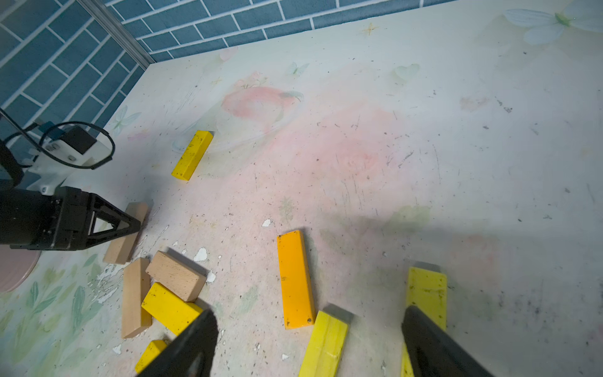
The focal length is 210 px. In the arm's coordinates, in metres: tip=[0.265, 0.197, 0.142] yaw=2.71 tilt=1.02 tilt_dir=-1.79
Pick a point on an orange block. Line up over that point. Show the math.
Orange block: pixel (295, 280)
Spot straight below the gripper: (348, 320)
Offset right in the picture ≈ -0.050 m
Offset up in the picture ≈ 0.034 m
Picture right, in the arm's axes = (cos(yaw), sin(yaw)) = (cos(2.71), sin(2.71)) = (-0.908, 0.418)
Picture up, in the arm's axes = (-sin(yaw), cos(yaw)) = (-0.418, -0.908)
Move = offset right × picture right + offset up × picture up = -0.050 × (-0.908, 0.418) + 0.034 × (-0.418, -0.908) = (0.031, -0.052) m
Target = tip + move = (0.265, 0.197) + (0.031, -0.052) = (0.296, 0.145) m
Length of the move = √(0.031² + (-0.052)²) = 0.061 m
Lined up before moving (within 0.02 m)? 0.061 ≥ 0.02, so no
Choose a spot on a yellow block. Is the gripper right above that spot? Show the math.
Yellow block: pixel (326, 343)
Spot straight below the gripper: (348, 320)
Offset right in the picture ≈ -0.019 m
Offset up in the picture ≈ -0.016 m
Picture right, in the arm's axes = (cos(yaw), sin(yaw)) = (cos(2.71), sin(2.71)) = (-0.908, 0.418)
Picture up, in the arm's axes = (-sin(yaw), cos(yaw)) = (-0.418, -0.908)
Move = offset right × picture right + offset up × picture up = -0.019 × (-0.908, 0.418) + (-0.016) × (-0.418, -0.908) = (0.024, 0.007) m
Target = tip + move = (0.265, 0.197) + (0.024, 0.007) = (0.289, 0.204) m
Length of the move = √(0.024² + 0.007²) = 0.025 m
Lined up (within 0.02 m)? 0.025 ≥ 0.02, so no
